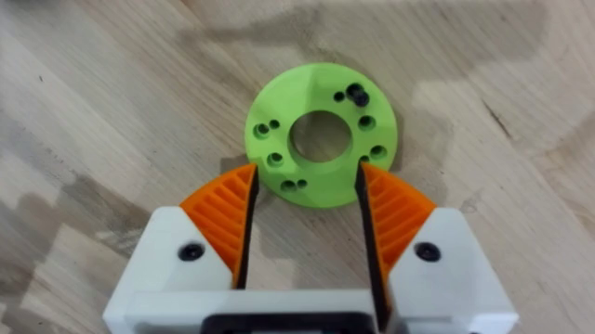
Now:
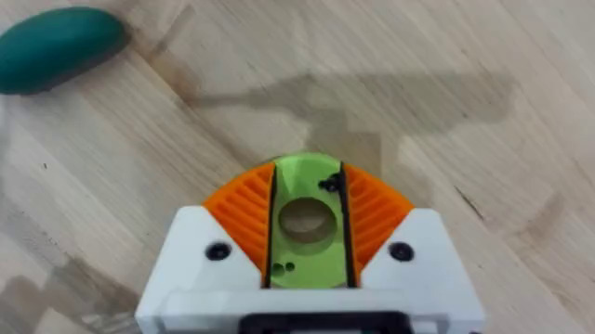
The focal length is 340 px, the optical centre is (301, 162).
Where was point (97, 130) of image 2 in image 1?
[91, 37]
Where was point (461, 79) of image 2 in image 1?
out of view
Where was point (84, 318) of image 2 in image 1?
[98, 234]
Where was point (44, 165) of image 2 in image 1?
[39, 78]
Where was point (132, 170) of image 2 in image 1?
[132, 83]
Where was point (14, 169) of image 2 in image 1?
[8, 82]
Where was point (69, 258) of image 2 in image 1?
[76, 176]
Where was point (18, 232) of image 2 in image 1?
[22, 149]
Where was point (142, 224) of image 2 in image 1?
[148, 142]
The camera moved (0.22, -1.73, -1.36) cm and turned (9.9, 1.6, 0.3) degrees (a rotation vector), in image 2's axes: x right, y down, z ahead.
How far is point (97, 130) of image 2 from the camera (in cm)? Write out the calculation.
In image 1: (91, 37)
Lens distortion: small
Corrected for the turn = (91, 37) rotated by (-9.9, -1.6, -0.3) degrees = (87, 100)
Parallax in y = 100 - 130 = -30 px
Pixels from centre = 100 - 162 = -62 px
Depth = (focal length * move down - pixels from centre * move ahead) / parallax = (340 * (-1.73) - (-62) * (-1.36)) / (-30) = (-588.2 - 84.32) / (-30) = -672.52 / (-30) = 22.4 cm
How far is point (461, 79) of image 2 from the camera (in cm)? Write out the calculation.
In image 1: out of view, so can't triangulate
Estimated depth: about 21.2 cm
